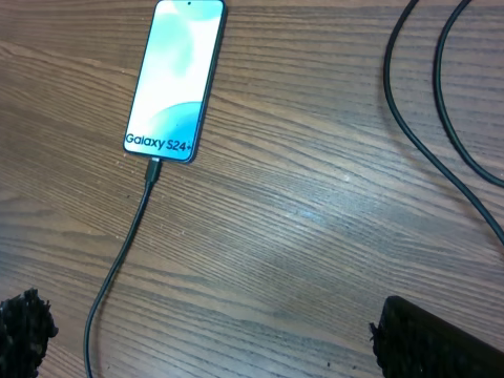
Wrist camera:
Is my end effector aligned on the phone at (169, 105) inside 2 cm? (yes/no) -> no
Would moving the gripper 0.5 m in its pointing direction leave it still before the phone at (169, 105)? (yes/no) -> no
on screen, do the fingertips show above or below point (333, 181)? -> below
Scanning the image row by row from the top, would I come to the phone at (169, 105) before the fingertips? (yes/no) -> yes
